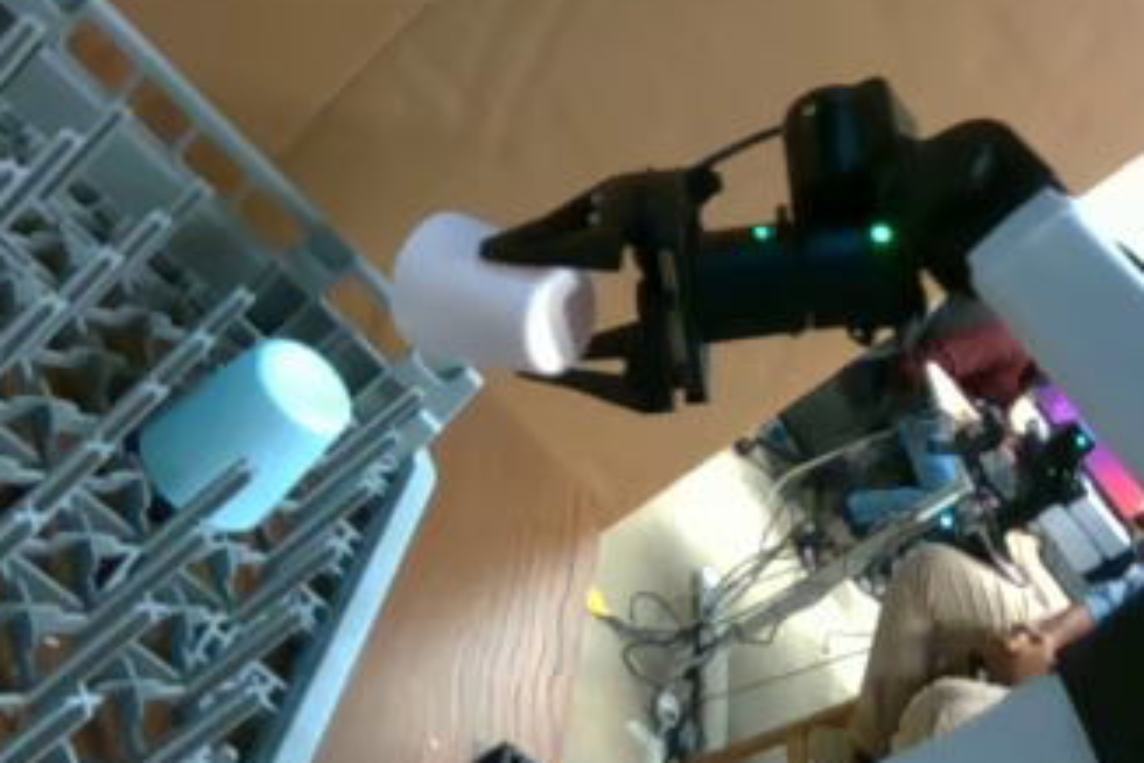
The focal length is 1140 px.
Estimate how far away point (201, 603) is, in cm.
56.5
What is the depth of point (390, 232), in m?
0.88
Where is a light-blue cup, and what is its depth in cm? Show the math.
Pixel: (260, 414)
Endpoints: (173, 504), (321, 355)
Apparent size = sqrt((321 - 173)^2 + (504 - 355)^2) = 210 px
Real size: about 10.4 cm
Depth = focal length * real size / apparent size = 1140 * 10.4 / 210 = 56.5 cm
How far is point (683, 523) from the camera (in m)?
3.15
